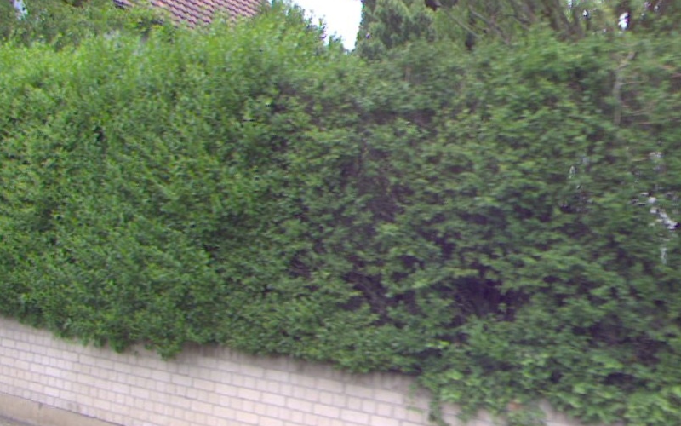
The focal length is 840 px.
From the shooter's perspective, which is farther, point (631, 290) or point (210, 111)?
point (210, 111)

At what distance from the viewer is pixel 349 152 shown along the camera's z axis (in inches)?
220

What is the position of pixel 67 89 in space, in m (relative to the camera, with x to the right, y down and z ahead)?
(-2.18, -0.93, 7.52)

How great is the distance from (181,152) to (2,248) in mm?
2504

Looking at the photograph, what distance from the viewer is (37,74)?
25.9 feet

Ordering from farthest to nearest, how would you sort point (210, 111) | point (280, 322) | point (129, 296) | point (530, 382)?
point (129, 296)
point (210, 111)
point (280, 322)
point (530, 382)

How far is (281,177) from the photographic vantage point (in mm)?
5928

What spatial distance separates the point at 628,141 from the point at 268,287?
2990 mm

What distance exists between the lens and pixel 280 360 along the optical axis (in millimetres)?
6000

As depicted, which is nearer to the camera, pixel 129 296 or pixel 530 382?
pixel 530 382

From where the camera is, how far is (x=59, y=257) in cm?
745

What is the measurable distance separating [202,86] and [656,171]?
3399 millimetres

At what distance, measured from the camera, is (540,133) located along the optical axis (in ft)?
15.1

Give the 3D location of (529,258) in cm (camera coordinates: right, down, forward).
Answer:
(105, 23, 461)

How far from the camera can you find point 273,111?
6.00 meters

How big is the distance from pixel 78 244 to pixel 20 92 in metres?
1.72

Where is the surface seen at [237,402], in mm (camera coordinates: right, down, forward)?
(-756, 1346, 6247)

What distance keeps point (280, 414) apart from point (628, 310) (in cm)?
274

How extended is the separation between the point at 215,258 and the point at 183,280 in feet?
0.90

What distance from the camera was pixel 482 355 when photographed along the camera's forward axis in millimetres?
4975

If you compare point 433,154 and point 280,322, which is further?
point 280,322

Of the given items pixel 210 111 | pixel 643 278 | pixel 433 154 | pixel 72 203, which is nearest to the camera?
pixel 643 278

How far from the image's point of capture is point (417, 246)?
5.14 meters
